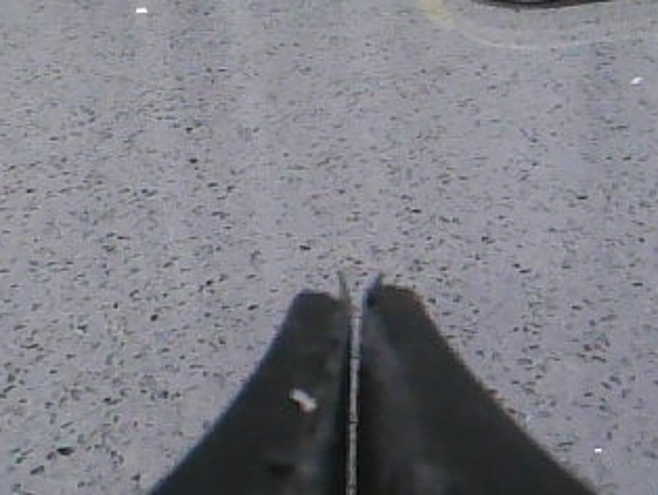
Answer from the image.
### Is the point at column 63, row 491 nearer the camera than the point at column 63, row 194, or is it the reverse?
The point at column 63, row 491 is closer.

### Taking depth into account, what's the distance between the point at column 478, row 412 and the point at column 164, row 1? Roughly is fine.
About 38 cm.

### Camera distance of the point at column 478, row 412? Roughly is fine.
I'd estimate 9 cm.

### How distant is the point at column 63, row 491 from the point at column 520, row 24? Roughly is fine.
My estimate is 25 cm.

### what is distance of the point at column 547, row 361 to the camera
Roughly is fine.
About 22 cm from the camera.

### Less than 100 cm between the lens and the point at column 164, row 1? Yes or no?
Yes

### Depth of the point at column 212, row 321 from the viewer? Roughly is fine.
25 cm, roughly.

